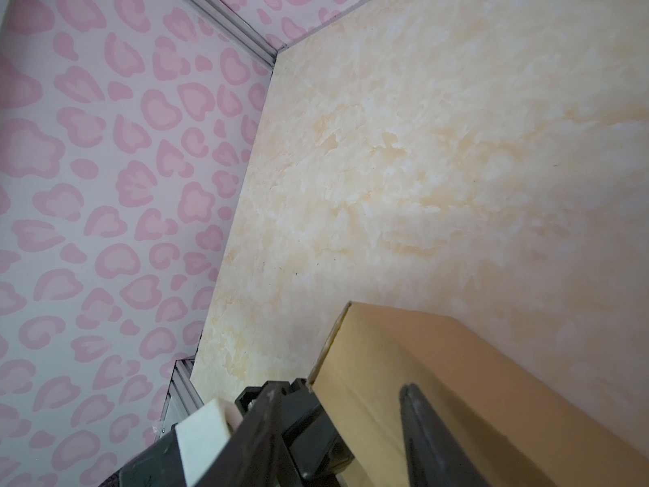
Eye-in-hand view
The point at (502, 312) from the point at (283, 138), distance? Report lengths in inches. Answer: 17.9 in
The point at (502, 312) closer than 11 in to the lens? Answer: yes
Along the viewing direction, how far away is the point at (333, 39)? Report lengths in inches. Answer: Roughly 18.8 in from the viewpoint.
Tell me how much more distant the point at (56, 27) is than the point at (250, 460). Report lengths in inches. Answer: Close to 16.0 in.
